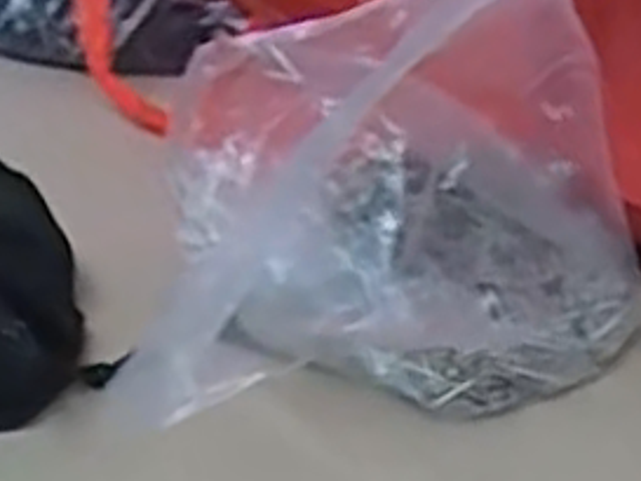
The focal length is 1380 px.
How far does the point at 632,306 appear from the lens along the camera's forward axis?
501mm

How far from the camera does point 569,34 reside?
0.420 meters

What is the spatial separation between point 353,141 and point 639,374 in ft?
0.499

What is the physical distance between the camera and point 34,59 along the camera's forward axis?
0.724 metres

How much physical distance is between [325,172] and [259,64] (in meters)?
0.044

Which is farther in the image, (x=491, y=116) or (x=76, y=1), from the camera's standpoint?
(x=76, y=1)

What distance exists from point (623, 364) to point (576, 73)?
116 millimetres

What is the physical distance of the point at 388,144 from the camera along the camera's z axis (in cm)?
40.8

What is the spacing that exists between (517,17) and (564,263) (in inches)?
5.45

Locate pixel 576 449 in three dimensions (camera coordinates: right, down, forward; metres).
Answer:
(0.087, 0.072, 0.466)

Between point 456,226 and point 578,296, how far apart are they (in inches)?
2.24

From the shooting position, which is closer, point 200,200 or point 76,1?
point 200,200

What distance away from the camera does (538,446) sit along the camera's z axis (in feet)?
1.535

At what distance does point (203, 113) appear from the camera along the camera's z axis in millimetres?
447

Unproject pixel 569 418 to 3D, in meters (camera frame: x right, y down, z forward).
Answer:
(0.087, 0.063, 0.475)

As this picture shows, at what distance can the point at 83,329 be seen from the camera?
53.7cm

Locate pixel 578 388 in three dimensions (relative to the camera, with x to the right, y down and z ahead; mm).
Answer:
(91, 53, 483)

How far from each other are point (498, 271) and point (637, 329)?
5.8 centimetres

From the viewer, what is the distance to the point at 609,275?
0.506 meters

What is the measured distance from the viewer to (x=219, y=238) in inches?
16.85
